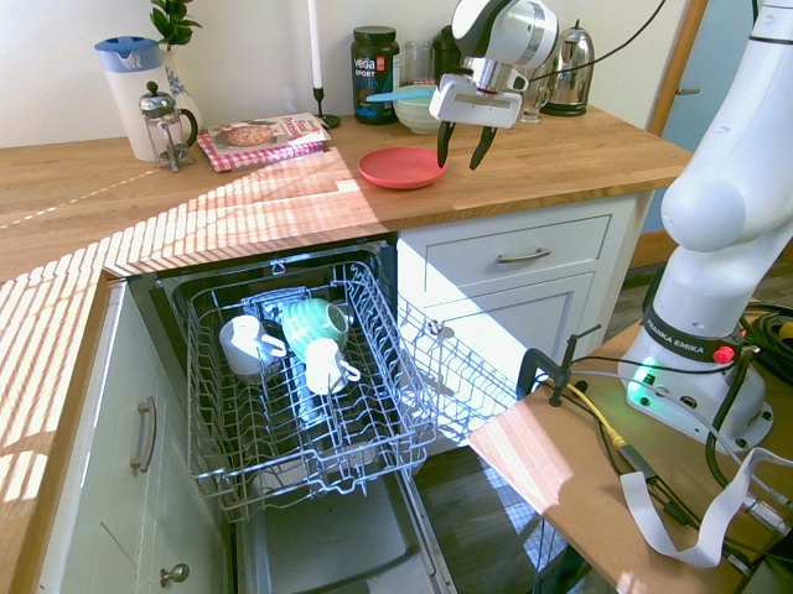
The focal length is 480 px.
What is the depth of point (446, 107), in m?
0.90
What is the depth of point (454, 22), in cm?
76.9
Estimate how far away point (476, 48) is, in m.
0.77
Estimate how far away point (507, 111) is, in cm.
97.3
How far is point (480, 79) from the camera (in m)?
0.89
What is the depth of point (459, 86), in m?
0.89
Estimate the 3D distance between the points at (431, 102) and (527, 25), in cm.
21.8
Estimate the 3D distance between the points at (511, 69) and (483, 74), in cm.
5.5
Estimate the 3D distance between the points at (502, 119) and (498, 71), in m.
0.12
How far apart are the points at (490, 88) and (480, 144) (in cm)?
12.8
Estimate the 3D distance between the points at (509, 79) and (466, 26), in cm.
18.9
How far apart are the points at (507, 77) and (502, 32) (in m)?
0.15
